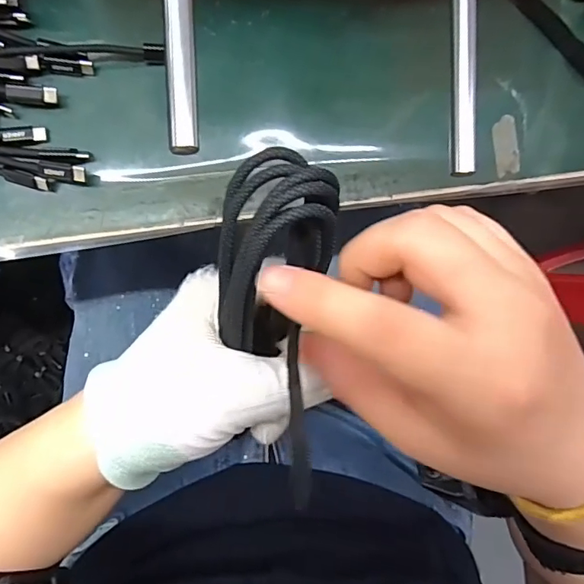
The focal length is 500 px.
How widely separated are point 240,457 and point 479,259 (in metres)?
0.264

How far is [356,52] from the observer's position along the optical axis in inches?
11.51

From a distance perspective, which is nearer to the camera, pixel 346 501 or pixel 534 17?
pixel 534 17

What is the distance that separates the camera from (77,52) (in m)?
0.268

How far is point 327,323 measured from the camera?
143 mm

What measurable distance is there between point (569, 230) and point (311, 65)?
1.037 metres

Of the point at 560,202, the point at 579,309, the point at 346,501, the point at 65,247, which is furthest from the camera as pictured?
the point at 560,202

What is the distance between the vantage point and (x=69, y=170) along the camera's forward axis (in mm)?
262

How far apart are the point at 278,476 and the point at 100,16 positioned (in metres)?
0.332

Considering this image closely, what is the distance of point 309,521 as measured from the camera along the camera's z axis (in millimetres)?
348

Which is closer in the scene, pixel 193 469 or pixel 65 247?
pixel 65 247

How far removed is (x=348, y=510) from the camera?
34.6cm

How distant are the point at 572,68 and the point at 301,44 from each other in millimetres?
165

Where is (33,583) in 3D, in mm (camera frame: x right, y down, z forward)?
(-119, 134, 227)

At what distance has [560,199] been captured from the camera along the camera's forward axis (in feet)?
3.722

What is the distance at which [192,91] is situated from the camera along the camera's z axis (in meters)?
0.122

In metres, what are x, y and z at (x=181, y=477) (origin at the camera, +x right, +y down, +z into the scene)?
(-0.082, 0.135, 0.364)

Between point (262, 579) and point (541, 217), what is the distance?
1.127m

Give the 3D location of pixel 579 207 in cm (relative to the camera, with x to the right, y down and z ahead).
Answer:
(63.0, -18.8, 111.3)

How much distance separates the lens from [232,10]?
0.284m

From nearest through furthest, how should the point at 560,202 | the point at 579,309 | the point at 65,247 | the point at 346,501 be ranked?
the point at 65,247, the point at 346,501, the point at 579,309, the point at 560,202

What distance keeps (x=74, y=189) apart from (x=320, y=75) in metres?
0.160
